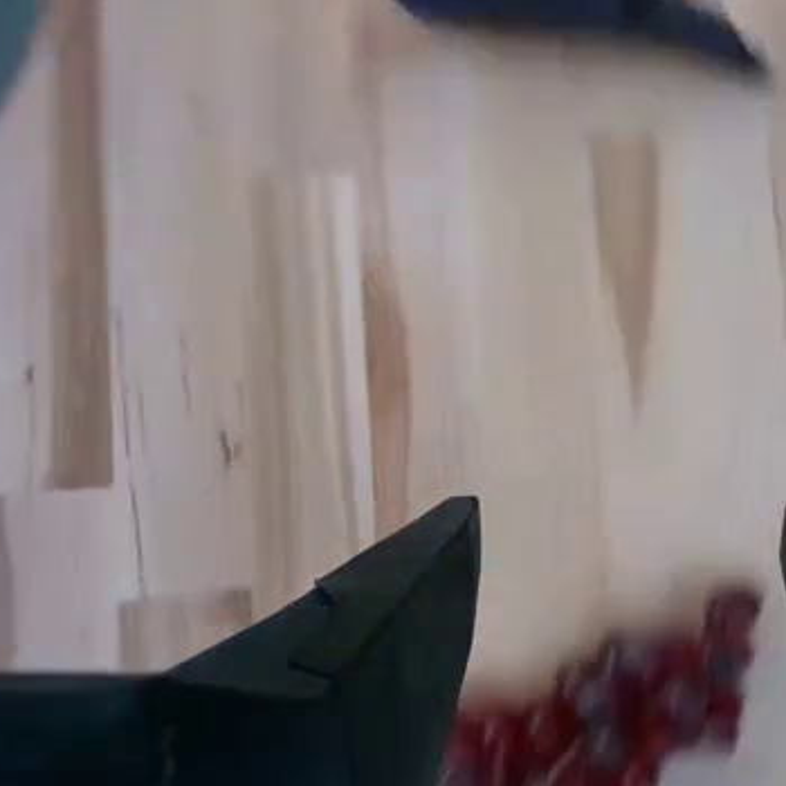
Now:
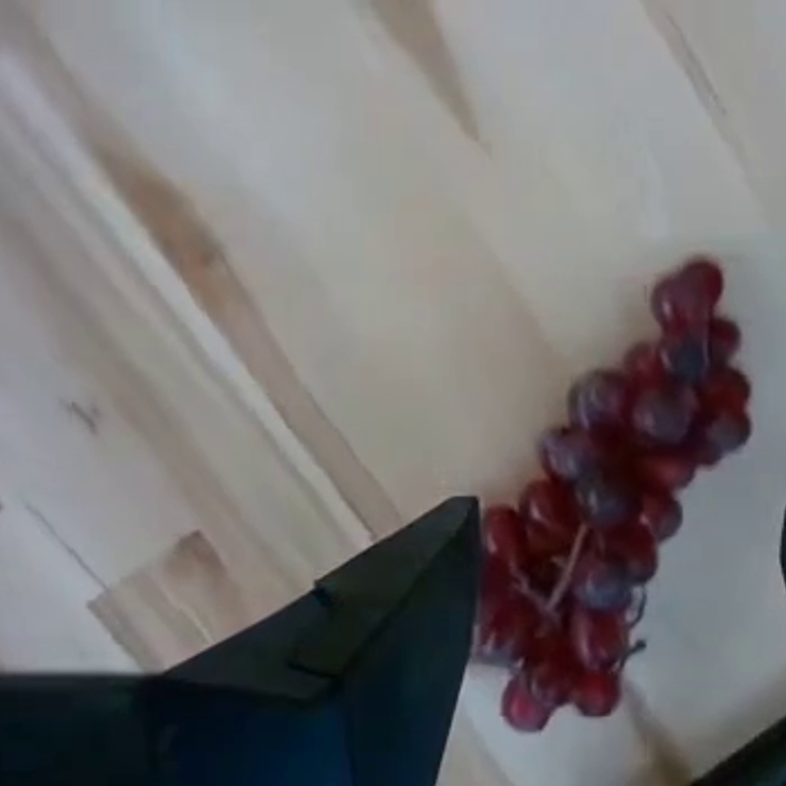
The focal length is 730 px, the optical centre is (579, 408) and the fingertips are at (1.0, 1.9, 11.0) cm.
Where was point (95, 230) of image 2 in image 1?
[328, 318]
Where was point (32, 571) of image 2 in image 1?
[95, 551]
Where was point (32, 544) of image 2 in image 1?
[111, 528]
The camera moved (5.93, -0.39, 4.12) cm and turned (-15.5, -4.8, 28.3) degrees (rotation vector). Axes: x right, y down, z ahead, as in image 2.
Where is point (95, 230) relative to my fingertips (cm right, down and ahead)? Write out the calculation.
Same point in image 1: (328, 318)
Lens distortion: small
Without the rotation = (328, 318) rotated by (15.5, 4.8, -28.3) degrees = (321, 242)
Parallax in x = 321 - 95 = 226 px
Pixels from centre = 321 - 579 = -258 px
Depth = (focal length * move right - pixels from centre * move ahead) / parallax = (730 * 5.93 - (-258) * 4.12) / 226 = (4328.9 - (-1062.96)) / 226 = 5391.86 / 226 = 23.9 cm
Right of the camera ≈ -16.1 cm
Down from the camera ≈ -5.9 cm
Offset = (right, down, depth) - fingertips = (-16.1, -5.9, 23.9) - (1.0, 1.9, 11.0) = (-17.1, -7.8, 12.9) cm
If I closed now, would that point be between the fingertips? no
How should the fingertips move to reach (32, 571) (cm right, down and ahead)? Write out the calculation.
Same point in image 1: (95, 551)
Lens distortion: small
Without the rotation = (95, 551) rotated by (15.5, 4.8, -28.3) degrees = (265, 535)
Parallax in x = 265 - 32 = 233 px
Pixels from centre = 265 - 579 = -314 px
Depth = (focal length * move right - pixels from centre * move ahead) / parallax = (730 * 5.93 - (-314) * 4.12) / 233 = (4328.9 - (-1293.68)) / 233 = 5622.58 / 233 = 24.1 cm
Right of the camera ≈ -18.3 cm
Down from the camera ≈ 5.5 cm
Offset = (right, down, depth) - fingertips = (-18.3, 5.5, 24.1) - (1.0, 1.9, 11.0) = (-19.3, 3.6, 13.1) cm
If I closed now, would that point be between the fingertips? no
